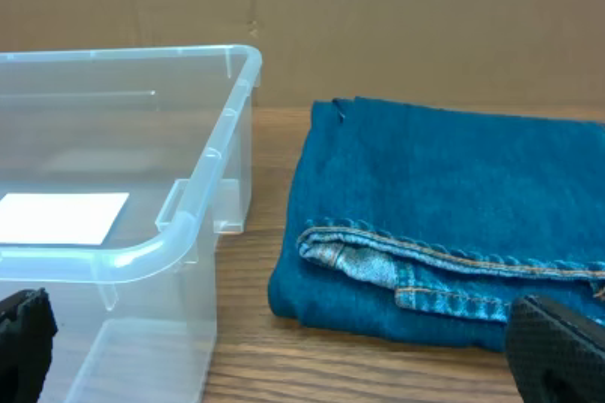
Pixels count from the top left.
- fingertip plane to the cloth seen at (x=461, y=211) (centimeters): 22
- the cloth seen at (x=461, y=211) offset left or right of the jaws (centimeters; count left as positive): -13
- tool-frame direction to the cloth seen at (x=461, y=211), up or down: down
